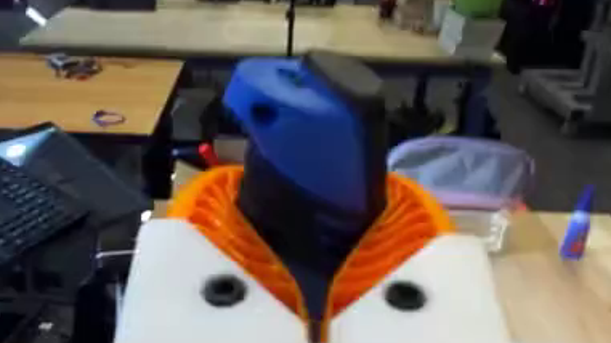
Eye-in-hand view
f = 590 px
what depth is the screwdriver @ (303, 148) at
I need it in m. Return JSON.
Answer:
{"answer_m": 0.15}
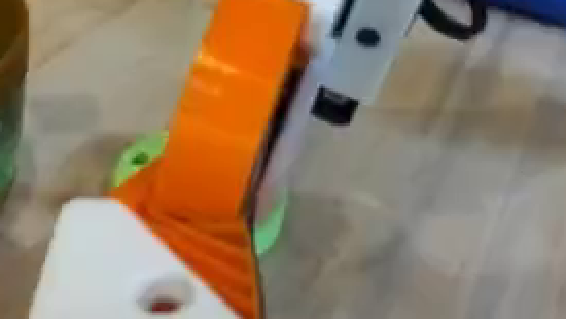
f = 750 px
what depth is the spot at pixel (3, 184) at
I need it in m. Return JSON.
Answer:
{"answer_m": 0.34}
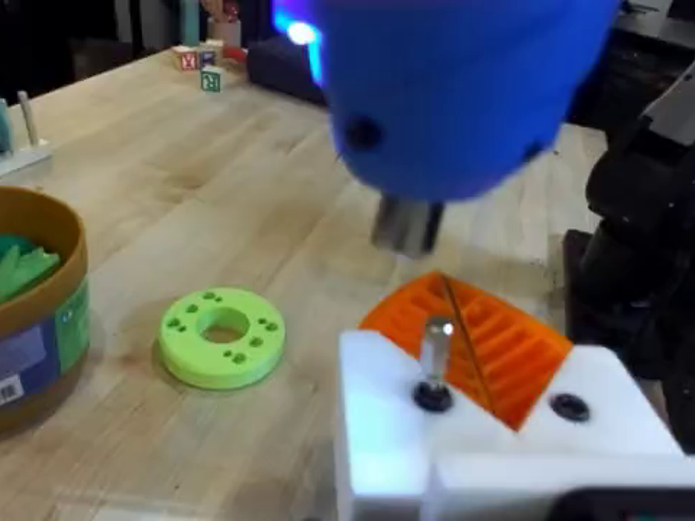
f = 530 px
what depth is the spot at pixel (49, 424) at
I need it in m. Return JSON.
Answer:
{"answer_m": 0.31}
